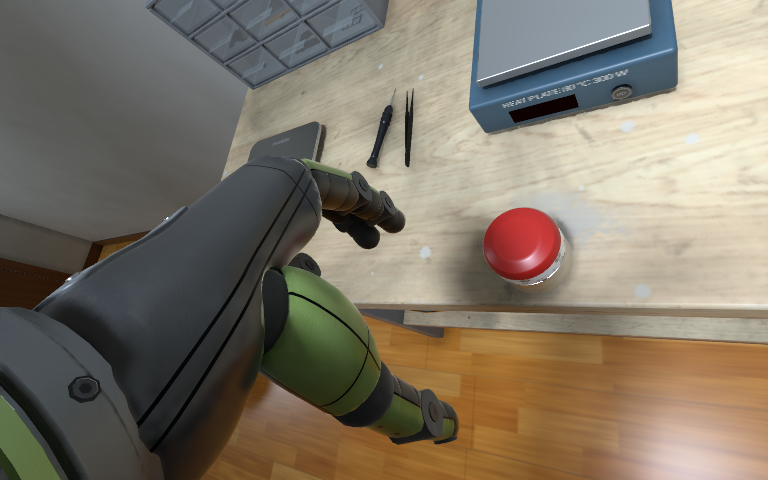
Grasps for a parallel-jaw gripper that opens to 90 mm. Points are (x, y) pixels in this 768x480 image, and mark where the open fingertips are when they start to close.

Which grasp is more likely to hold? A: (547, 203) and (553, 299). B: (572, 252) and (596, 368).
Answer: A

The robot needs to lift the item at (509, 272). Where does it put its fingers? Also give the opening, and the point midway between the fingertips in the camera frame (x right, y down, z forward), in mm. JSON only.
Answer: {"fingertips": [[490, 284], [569, 219]], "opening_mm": 83, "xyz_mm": [122, 11, 334]}

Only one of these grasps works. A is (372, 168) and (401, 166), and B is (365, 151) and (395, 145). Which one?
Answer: B

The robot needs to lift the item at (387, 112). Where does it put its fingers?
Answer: [[371, 137], [395, 139]]

